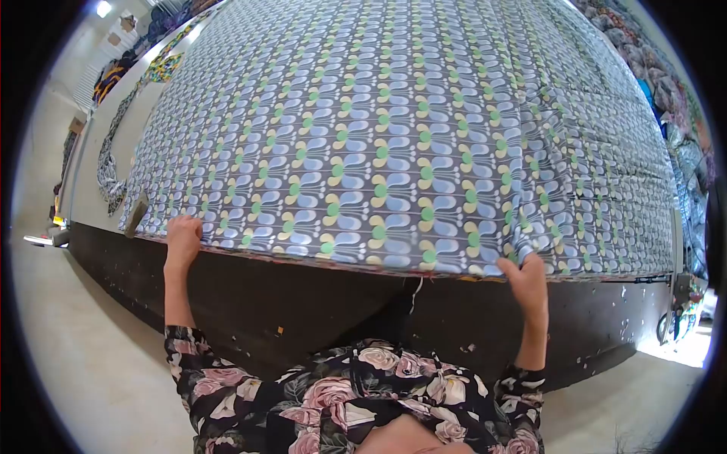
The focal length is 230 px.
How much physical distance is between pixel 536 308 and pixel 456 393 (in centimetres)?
16.7

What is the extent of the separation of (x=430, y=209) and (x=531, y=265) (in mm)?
189

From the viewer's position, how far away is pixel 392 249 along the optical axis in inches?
14.22

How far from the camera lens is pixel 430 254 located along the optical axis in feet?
1.16

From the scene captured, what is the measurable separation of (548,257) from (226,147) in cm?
71.8

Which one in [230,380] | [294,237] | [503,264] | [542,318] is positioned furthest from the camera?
[294,237]

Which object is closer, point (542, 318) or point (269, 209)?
point (542, 318)

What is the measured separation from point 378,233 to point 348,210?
2.54 inches

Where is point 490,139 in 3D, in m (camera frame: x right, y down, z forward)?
(0.240, -0.191, 0.384)

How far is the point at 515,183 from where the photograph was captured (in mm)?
342

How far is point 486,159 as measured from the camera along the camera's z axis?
0.38m

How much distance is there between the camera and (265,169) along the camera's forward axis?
421 mm

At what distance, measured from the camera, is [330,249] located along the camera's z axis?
0.36 m

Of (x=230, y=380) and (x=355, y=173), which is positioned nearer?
(x=230, y=380)

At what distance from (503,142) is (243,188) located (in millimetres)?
529

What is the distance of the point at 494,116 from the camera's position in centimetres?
38.2

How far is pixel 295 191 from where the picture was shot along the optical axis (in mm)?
404

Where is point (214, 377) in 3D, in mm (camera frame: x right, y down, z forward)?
(-221, 202, 232)

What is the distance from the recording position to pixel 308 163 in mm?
411

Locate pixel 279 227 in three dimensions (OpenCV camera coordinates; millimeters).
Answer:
(-159, -15, 394)

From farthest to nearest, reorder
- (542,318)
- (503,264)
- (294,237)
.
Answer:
(294,237) > (503,264) > (542,318)

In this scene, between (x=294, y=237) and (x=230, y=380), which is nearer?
(x=230, y=380)

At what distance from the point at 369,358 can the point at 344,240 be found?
18.7 centimetres
